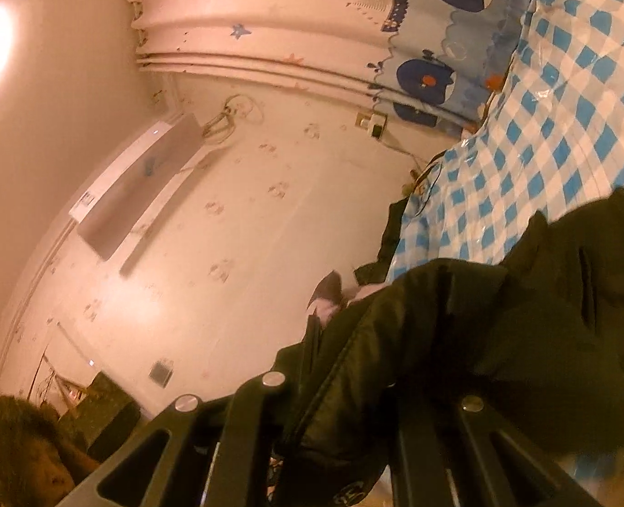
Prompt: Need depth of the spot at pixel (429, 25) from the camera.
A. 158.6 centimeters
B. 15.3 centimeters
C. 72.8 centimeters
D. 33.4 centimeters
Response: C.

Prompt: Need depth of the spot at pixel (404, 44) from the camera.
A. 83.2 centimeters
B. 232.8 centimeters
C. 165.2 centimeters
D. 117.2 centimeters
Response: A.

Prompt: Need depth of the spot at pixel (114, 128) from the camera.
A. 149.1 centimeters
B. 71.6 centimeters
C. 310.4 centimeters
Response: A.

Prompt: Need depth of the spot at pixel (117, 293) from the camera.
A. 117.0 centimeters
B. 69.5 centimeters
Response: A.

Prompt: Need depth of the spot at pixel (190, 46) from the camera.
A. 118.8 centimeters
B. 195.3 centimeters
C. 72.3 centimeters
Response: A.

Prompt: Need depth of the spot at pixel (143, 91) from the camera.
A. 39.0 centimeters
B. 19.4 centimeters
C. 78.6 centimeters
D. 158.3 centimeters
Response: D.

